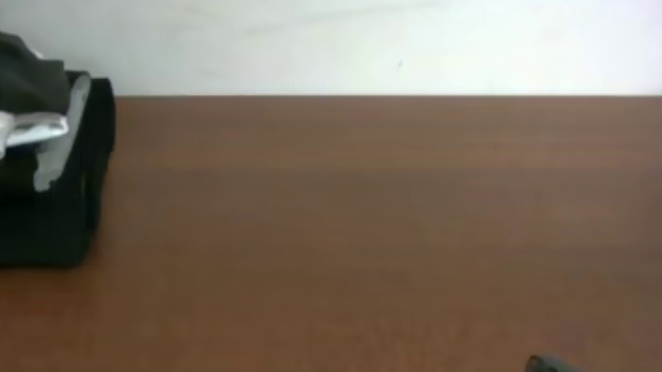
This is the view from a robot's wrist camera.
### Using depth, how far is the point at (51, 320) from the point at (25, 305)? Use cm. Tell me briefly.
2.3cm or so.

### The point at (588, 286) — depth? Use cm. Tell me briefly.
Somewhere near 39.4cm.

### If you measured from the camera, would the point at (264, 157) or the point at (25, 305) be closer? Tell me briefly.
the point at (25, 305)

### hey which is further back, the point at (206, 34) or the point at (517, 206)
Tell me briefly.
The point at (206, 34) lies farther out.

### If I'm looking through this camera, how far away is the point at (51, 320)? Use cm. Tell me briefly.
The depth is 32.4cm.

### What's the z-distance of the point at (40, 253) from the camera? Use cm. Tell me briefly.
Somewhere near 34.8cm.

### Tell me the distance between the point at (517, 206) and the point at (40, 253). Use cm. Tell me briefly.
Estimated: 33.3cm.

